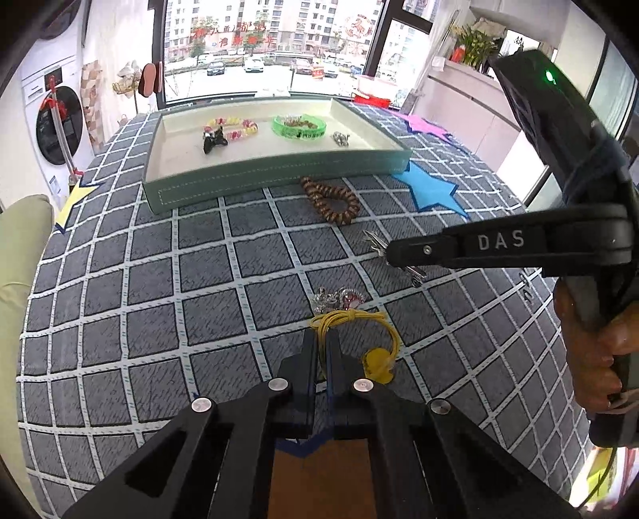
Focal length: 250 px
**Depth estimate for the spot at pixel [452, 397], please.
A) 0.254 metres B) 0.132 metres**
B) 0.132 metres

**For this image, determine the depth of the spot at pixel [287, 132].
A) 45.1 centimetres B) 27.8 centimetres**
B) 27.8 centimetres

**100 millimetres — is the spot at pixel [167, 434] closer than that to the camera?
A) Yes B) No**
A) Yes

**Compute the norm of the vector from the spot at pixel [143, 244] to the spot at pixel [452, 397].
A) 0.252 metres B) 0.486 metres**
A) 0.252 metres

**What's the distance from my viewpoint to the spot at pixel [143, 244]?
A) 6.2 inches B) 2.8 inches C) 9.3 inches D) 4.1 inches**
A) 6.2 inches

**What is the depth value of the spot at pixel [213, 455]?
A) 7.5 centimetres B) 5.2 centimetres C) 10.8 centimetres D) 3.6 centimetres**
B) 5.2 centimetres

